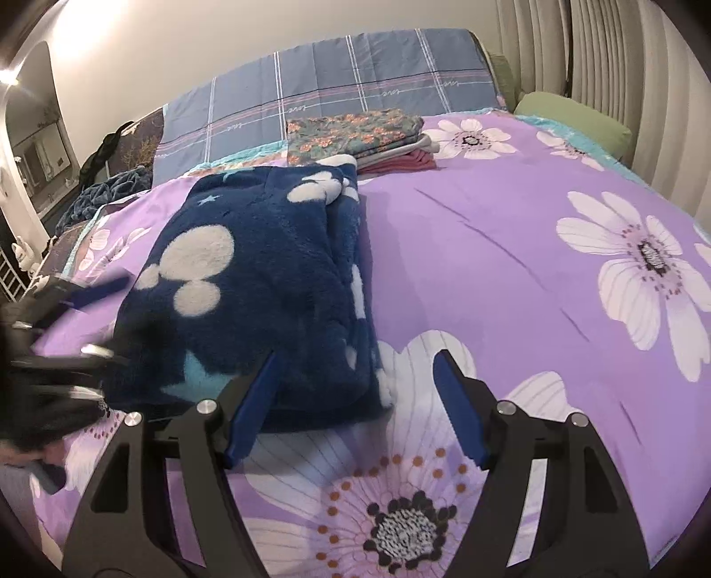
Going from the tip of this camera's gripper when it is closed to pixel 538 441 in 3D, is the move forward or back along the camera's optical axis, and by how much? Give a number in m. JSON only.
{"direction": "back", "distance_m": 0.070}

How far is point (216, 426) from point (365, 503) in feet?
0.352

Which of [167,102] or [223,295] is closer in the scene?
[223,295]

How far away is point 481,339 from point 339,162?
0.248m

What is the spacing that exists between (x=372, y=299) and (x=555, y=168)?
427 mm

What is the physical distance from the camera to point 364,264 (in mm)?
238

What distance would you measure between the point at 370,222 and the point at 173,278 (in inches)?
7.80

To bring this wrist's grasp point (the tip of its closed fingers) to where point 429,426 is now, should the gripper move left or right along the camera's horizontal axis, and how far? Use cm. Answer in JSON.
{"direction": "right", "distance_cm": 4.2}

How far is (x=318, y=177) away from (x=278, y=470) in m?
0.230

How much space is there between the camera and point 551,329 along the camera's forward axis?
0.511ft

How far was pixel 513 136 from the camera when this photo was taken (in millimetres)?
529

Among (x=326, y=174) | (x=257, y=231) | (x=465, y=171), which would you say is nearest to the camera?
(x=257, y=231)

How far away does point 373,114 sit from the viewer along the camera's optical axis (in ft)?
1.532

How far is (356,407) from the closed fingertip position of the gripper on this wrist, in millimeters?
39

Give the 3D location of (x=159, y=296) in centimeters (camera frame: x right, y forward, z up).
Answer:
(-13.2, 14.9, -0.9)

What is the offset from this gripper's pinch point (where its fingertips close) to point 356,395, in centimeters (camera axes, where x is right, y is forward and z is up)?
(-0.1, 0.1, -2.0)

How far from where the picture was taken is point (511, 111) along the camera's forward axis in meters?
0.904

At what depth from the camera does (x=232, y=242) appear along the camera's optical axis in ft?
0.562

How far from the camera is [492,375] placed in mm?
153

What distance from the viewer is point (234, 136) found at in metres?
0.859

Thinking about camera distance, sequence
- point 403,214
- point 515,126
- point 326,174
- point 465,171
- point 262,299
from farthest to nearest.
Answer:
point 515,126 > point 465,171 > point 403,214 > point 326,174 > point 262,299

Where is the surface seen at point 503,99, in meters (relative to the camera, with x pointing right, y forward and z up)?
(0.604, 0.811, 0.751)

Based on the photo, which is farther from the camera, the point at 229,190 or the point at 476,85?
the point at 476,85

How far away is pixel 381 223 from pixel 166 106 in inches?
53.65

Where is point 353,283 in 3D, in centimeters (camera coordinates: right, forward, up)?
(-0.1, 17.2, -0.1)

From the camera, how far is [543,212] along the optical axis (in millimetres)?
230

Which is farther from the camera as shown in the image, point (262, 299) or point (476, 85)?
point (476, 85)
